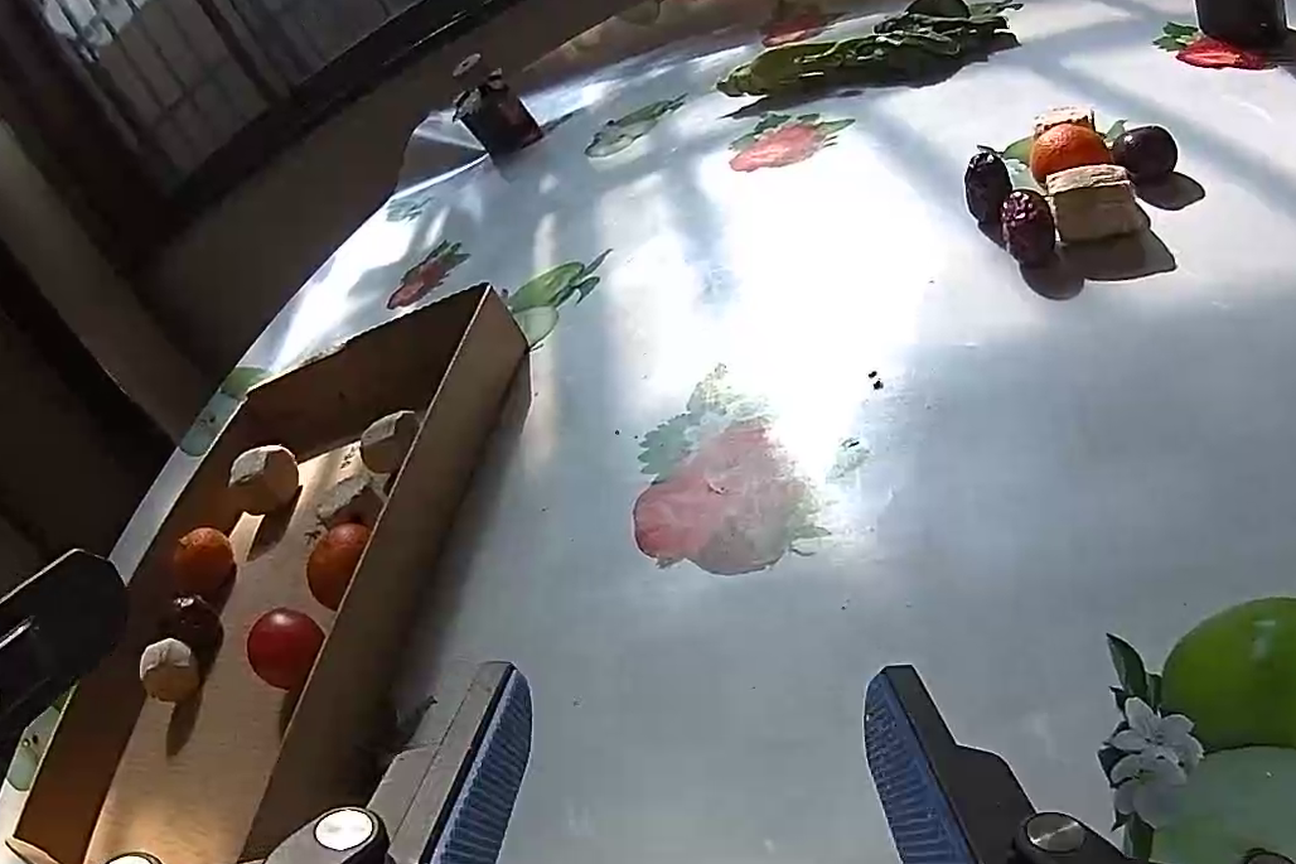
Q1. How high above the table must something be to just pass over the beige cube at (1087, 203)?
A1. It reaches 1.0 inches.

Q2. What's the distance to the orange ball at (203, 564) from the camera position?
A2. Approximately 13.0 inches.

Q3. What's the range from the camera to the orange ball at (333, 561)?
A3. That's 10.2 inches.

